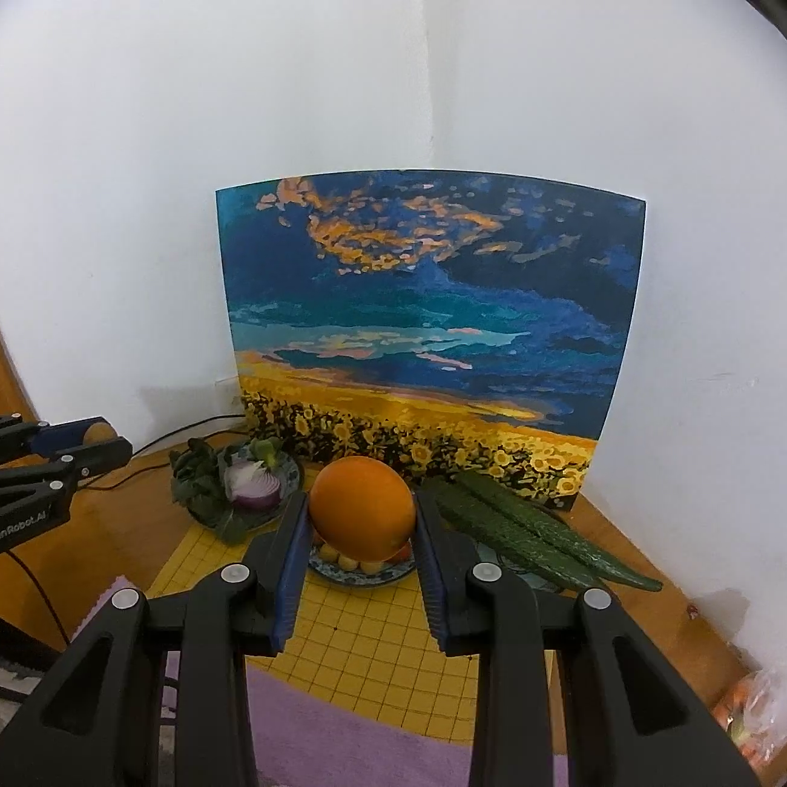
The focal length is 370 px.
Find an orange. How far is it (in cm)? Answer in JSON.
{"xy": [364, 507], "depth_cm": 10.0}
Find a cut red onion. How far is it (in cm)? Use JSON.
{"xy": [255, 485], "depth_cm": 44.0}
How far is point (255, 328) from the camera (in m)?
0.472
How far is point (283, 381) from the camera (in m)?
0.496
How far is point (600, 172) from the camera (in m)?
0.286
